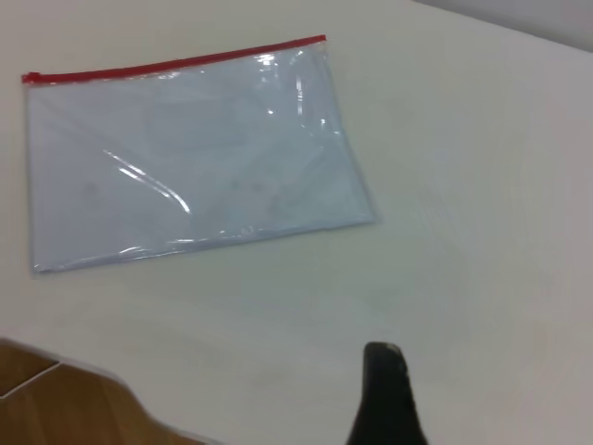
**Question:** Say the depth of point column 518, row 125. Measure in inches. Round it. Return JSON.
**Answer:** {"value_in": 25}

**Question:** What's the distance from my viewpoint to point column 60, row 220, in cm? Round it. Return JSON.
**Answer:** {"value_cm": 52}

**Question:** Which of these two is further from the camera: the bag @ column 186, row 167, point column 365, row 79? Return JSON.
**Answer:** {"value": "point column 365, row 79"}

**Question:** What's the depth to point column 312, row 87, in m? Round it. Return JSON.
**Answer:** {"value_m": 0.62}

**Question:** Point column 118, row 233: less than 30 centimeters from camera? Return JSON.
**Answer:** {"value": false}

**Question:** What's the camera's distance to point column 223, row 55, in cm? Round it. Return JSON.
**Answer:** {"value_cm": 63}

